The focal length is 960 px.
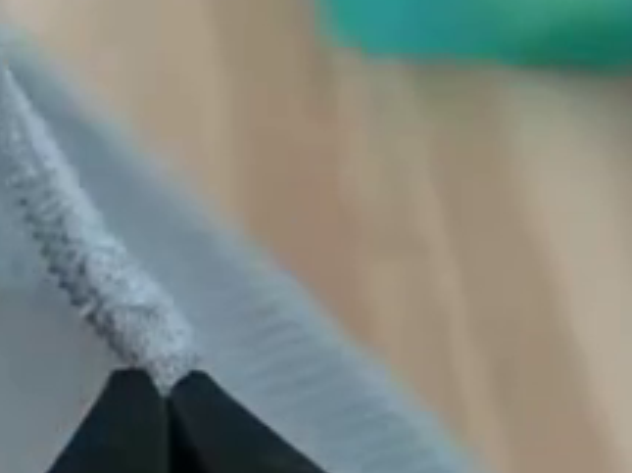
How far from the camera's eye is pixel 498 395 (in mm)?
394

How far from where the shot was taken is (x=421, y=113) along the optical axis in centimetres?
45.6

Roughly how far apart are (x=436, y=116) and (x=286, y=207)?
0.096 m

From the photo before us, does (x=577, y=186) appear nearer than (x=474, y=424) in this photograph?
No

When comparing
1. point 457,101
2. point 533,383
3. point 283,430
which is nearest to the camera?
point 283,430

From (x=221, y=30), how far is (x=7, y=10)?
9.7cm

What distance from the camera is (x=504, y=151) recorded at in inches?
18.21

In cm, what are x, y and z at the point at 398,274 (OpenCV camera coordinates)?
(3.1, 1.6, 40.5)

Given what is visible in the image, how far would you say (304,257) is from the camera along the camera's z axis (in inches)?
15.42

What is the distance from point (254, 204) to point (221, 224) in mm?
22

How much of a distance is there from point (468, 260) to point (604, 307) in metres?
0.061

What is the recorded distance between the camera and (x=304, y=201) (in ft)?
1.330

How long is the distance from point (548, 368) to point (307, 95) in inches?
5.92

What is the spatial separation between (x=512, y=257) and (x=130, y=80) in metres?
0.177

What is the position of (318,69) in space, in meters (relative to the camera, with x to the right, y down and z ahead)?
(-0.001, -0.075, 0.446)

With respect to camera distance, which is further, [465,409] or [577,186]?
[577,186]

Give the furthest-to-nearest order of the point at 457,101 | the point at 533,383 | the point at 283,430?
the point at 457,101
the point at 533,383
the point at 283,430

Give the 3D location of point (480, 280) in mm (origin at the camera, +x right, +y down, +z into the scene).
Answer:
(64, 18, 420)

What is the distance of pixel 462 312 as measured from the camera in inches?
16.08

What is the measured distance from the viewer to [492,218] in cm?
43.9

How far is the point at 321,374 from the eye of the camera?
0.361 metres

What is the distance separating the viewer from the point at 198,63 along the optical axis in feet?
1.384

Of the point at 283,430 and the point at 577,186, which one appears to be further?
the point at 577,186
